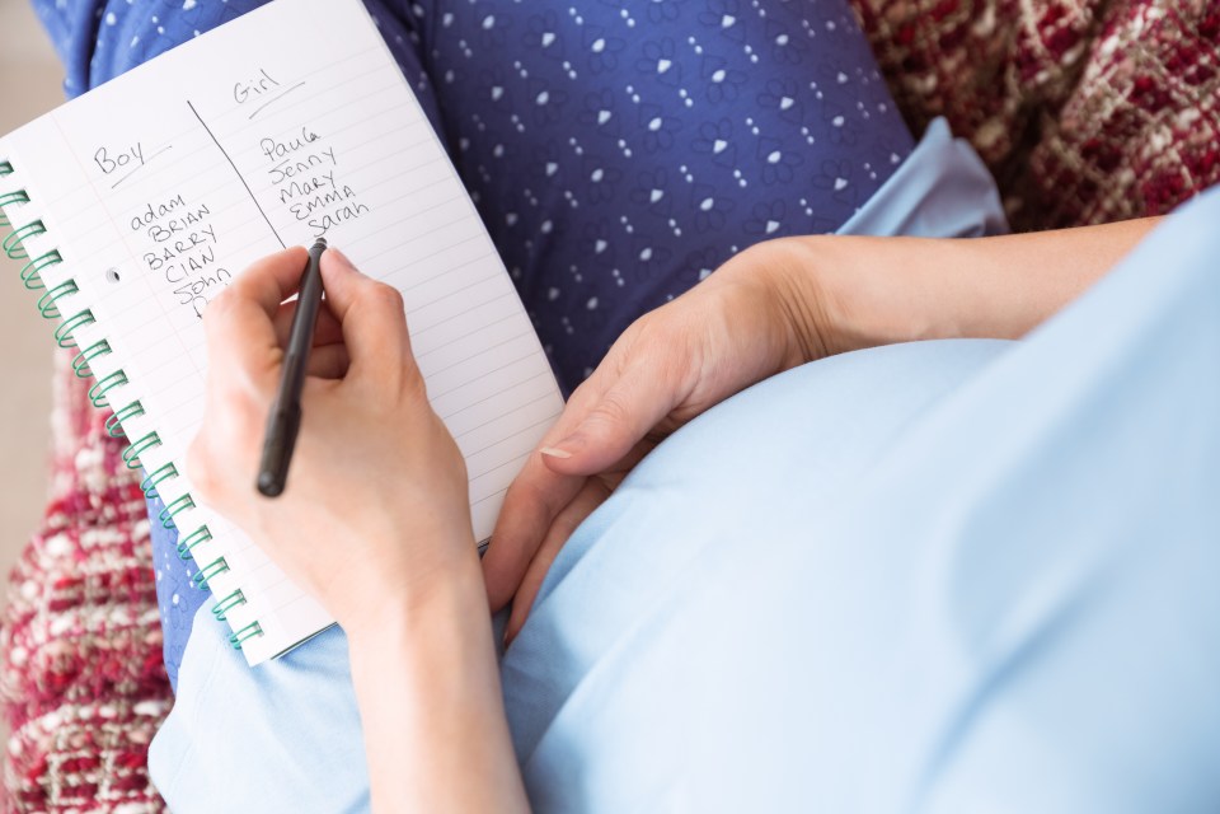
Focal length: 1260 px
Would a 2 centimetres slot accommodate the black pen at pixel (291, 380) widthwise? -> yes
